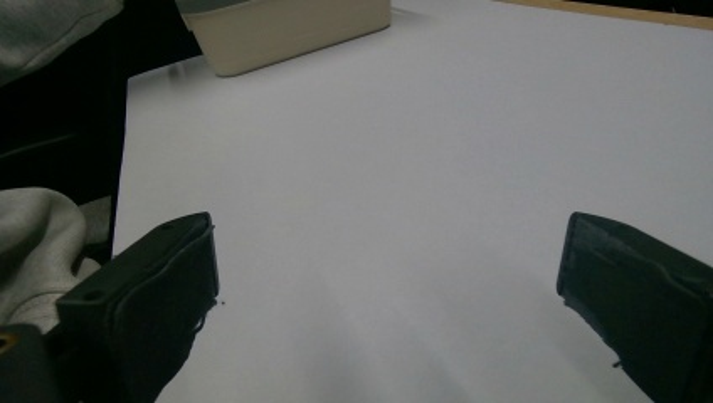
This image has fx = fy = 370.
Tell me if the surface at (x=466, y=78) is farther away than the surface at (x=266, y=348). yes
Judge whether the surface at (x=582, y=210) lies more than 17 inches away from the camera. no
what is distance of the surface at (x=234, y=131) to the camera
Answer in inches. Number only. 12.4
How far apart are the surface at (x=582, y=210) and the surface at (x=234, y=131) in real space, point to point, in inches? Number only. 10.4
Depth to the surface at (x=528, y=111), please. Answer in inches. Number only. 10.2
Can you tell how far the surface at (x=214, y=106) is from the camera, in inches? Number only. 14.6
